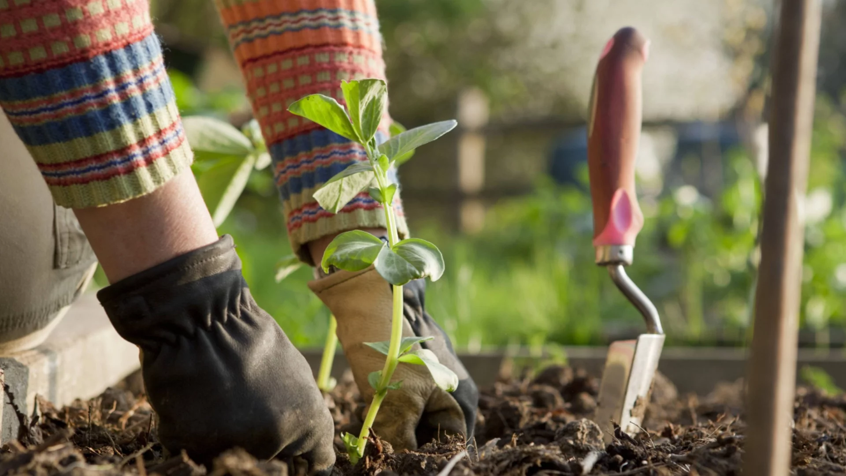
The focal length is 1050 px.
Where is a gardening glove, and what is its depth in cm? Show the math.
Location: (219, 361)
Endpoints: (141, 273), (317, 471)
Apparent size = sqrt((317 - 141)^2 + (471 - 273)^2) = 265 px
True size: about 13.4 cm
Depth = focal length * true size / apparent size = 1050 * 13.4 / 265 = 53.1 cm
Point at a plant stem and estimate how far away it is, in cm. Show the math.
Location: (395, 314)
Endpoints: (359, 456), (372, 149)
Apparent size = sqrt((372 - 359)^2 + (456 - 149)^2) = 307 px
True size: about 16.2 cm
Depth = focal length * true size / apparent size = 1050 * 16.2 / 307 = 55.4 cm
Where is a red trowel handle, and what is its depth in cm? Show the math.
Location: (616, 138)
Endpoints: (611, 245), (623, 28)
Apparent size = sqrt((623 - 611)^2 + (245 - 28)^2) = 217 px
True size: about 13.6 cm
Depth = focal length * true size / apparent size = 1050 * 13.6 / 217 = 65.8 cm
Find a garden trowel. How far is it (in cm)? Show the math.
Location: (621, 224)
Endpoints: (614, 35), (628, 431)
Apparent size = sqrt((628 - 614)^2 + (431 - 35)^2) = 396 px
True size: about 25.1 cm
Depth = focal length * true size / apparent size = 1050 * 25.1 / 396 = 66.6 cm
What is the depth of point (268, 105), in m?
0.677
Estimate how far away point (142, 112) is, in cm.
52.6
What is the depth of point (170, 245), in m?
0.536
